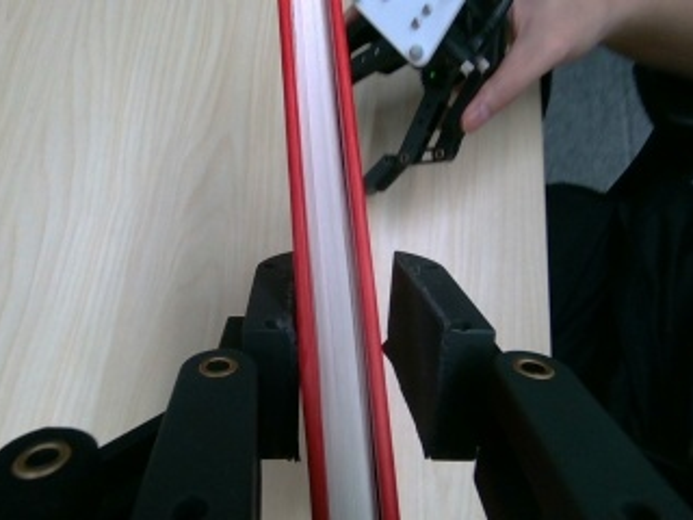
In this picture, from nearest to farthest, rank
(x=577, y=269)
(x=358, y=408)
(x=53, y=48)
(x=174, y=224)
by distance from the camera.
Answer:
(x=358, y=408) → (x=174, y=224) → (x=53, y=48) → (x=577, y=269)

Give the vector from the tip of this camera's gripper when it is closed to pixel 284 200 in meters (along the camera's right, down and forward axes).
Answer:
(-0.045, -0.049, 0.219)

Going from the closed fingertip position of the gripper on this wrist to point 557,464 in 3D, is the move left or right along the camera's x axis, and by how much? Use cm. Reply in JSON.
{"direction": "right", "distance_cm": 2.3}

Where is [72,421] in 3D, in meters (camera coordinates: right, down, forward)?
(-0.170, 0.101, 0.276)

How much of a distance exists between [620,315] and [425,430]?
1.202ft

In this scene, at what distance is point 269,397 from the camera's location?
0.078 meters

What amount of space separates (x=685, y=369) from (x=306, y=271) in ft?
1.222

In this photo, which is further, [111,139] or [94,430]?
[111,139]

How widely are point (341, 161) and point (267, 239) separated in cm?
23.8

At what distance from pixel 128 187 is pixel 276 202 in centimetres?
10.6

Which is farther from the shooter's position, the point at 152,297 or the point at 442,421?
the point at 152,297

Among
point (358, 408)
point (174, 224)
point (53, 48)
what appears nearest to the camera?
point (358, 408)

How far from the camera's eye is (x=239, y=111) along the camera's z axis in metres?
0.349

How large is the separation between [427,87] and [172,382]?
23.7 cm

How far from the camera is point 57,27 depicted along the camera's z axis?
1.165 ft

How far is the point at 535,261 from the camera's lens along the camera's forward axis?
1.109 feet

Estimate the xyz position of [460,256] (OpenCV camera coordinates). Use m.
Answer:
(0.078, -0.002, 0.334)

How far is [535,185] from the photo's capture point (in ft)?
1.166

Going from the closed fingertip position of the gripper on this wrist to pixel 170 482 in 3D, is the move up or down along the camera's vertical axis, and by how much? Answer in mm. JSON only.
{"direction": "down", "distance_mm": 17}

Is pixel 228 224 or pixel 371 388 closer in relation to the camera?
pixel 371 388

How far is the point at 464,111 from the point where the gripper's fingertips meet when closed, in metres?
0.192

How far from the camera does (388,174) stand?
296mm

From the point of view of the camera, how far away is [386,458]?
7.9 cm

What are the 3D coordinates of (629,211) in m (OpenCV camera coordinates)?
(0.243, -0.042, 0.427)

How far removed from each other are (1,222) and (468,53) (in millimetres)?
320

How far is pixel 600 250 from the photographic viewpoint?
1.374 ft

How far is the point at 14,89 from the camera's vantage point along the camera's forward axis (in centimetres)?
33.6
